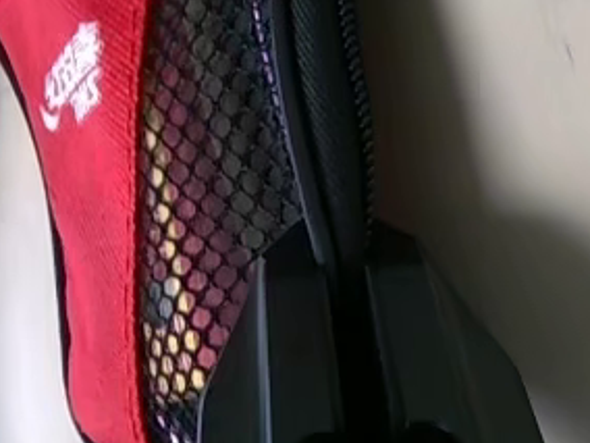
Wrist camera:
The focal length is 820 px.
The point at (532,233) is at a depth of 13.2 centimeters.
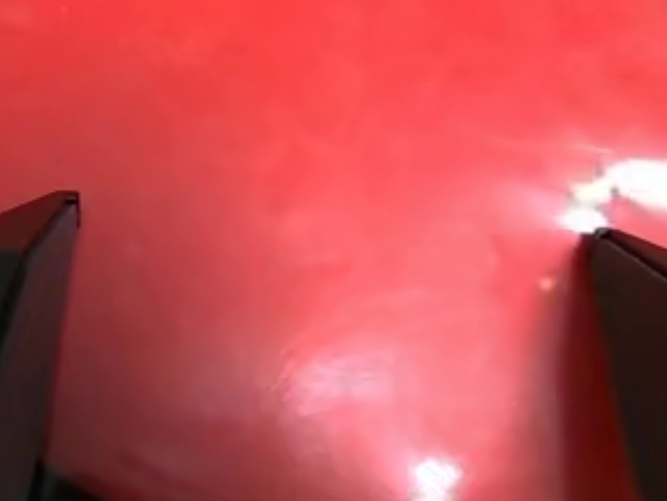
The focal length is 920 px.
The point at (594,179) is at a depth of 14.1 centimeters.
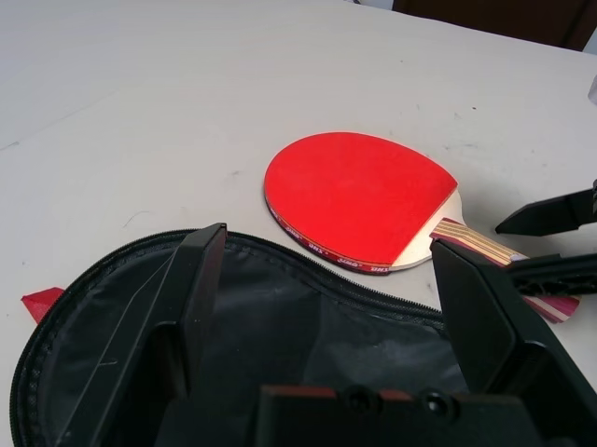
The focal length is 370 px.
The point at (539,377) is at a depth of 7.8 centimeters.
